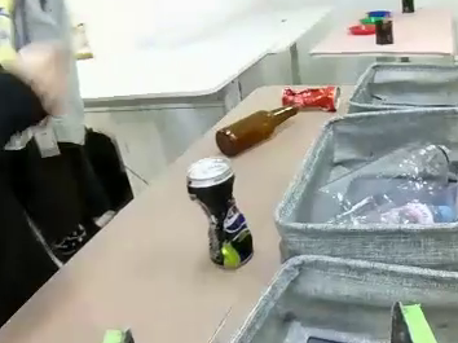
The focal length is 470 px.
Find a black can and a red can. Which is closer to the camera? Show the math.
Black can: at (220, 211), depth ≈ 53.5 cm
Red can: at (309, 96), depth ≈ 97.3 cm
Compare the depths: 53.5 < 97.3
Closer: black can
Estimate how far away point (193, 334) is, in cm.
48.7
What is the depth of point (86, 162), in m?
1.296
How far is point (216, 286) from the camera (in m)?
0.548
